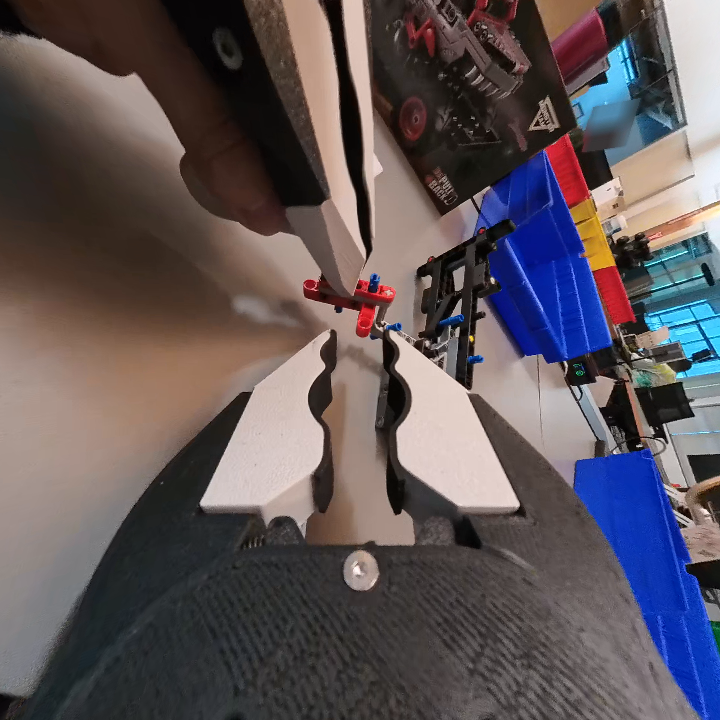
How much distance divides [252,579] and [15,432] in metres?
0.086

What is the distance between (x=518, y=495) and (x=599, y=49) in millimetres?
610

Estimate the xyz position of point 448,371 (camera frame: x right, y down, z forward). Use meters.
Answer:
(0.059, 0.008, 0.200)

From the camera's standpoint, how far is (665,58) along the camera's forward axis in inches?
175.86

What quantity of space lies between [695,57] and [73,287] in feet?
25.783

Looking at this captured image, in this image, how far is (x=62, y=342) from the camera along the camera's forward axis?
3.73 inches

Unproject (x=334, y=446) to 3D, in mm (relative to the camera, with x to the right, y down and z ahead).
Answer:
(-13, 46, 160)

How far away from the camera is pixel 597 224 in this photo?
4.976 ft

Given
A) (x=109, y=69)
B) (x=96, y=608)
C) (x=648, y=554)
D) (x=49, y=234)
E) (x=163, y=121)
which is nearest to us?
(x=96, y=608)

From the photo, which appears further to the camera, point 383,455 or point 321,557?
point 383,455

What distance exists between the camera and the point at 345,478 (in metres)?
0.159

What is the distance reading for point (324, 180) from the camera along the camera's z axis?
0.082 meters

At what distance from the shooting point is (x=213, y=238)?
14.2 cm

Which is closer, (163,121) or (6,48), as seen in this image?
(6,48)

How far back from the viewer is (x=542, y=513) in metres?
0.062

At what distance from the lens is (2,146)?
97 mm

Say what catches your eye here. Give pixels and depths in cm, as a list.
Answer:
- red beam (374, 292): 15.0 cm
- connector (366, 317): 15.3 cm

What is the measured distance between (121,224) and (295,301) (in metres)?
0.078
